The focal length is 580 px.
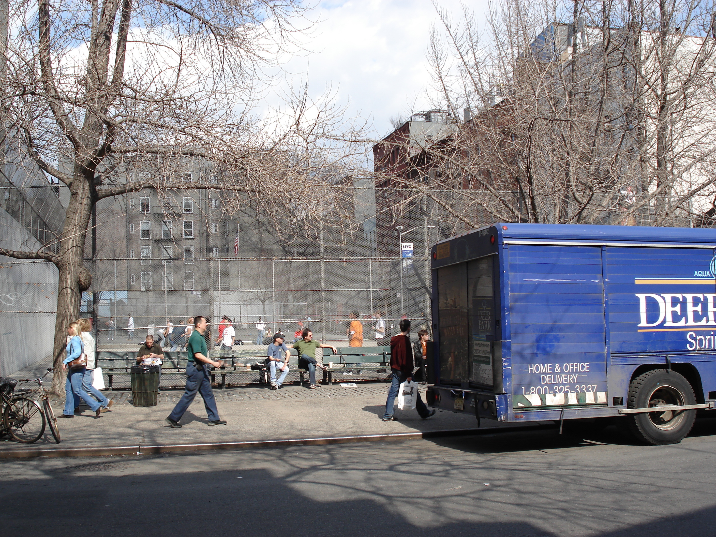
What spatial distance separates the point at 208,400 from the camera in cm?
934

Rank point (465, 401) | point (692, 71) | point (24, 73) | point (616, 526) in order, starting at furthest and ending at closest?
point (692, 71) → point (24, 73) → point (465, 401) → point (616, 526)

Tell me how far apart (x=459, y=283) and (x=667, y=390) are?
10.6ft

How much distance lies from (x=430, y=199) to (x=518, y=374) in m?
10.9

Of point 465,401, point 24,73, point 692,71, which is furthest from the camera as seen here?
point 692,71

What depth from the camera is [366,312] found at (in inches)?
671

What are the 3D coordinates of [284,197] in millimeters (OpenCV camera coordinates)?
(-1460, -1425, 11531)

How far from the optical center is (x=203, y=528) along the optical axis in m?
4.80

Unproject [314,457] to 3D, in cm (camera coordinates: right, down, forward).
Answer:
(-58, 249, 762)

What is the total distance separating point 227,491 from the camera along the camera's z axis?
233 inches

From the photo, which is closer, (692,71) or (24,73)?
(24,73)

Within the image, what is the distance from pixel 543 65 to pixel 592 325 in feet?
25.8

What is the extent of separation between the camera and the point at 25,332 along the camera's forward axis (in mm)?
16062

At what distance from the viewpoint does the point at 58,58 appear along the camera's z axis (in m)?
10.3

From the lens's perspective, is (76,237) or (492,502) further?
(76,237)

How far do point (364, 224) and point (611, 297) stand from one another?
447 inches

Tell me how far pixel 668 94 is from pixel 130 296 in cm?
1443

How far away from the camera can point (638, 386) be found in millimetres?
7805

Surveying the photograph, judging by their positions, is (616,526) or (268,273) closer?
(616,526)

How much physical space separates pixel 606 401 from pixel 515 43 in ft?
33.8

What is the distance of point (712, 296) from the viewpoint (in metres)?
8.42

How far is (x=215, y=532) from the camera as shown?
15.5ft

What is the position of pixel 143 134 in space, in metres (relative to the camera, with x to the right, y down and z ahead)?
(-4.01, -2.51, 10.80)
